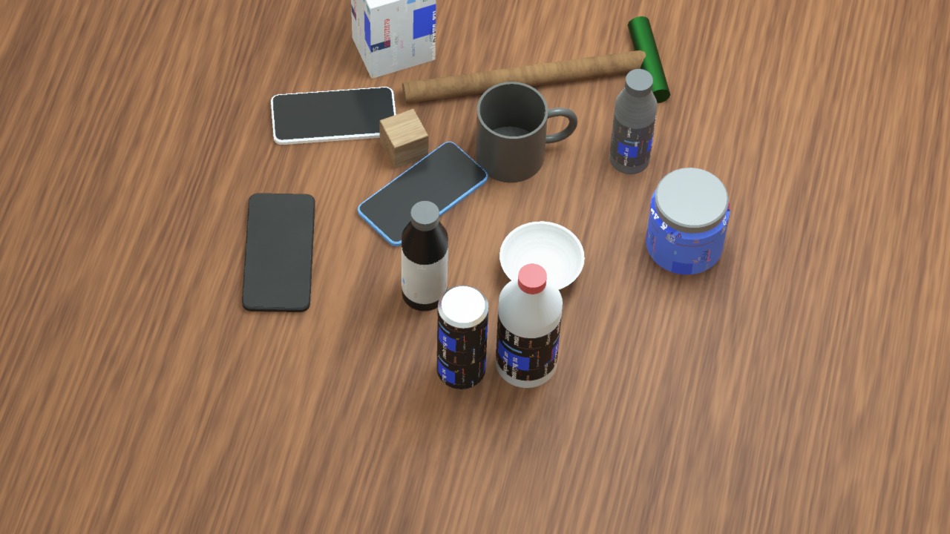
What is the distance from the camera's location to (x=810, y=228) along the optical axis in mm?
2887

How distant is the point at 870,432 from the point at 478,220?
0.500 metres

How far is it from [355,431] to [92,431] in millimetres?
280

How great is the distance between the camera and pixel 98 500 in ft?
8.784

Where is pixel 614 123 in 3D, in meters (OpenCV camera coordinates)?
(0.157, -0.161, 2.869)

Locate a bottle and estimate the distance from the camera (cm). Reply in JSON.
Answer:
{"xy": [424, 258], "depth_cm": 272.7}

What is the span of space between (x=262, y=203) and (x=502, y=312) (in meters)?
0.359

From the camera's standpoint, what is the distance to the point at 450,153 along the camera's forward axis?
9.593 feet

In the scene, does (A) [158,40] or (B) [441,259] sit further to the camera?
(A) [158,40]

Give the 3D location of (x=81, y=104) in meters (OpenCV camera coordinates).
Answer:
(-0.457, -0.188, 2.960)

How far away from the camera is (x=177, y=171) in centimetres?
291.1

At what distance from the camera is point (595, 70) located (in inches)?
117.29

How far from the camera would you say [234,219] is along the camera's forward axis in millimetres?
2877

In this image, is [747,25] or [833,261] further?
[747,25]

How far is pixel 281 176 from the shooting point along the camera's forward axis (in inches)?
114.61

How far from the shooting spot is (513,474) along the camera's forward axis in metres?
2.705

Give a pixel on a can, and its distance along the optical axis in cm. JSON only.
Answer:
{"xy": [462, 337], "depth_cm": 266.6}

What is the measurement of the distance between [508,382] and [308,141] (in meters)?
0.391
